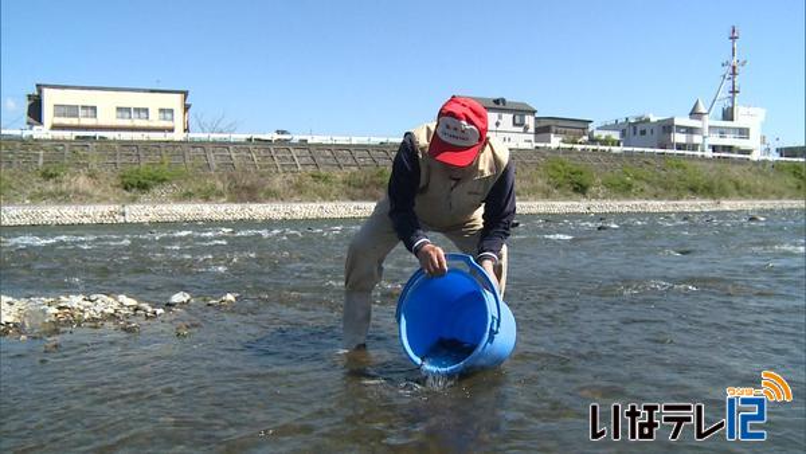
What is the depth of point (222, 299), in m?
6.86
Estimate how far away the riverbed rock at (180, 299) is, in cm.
681.2
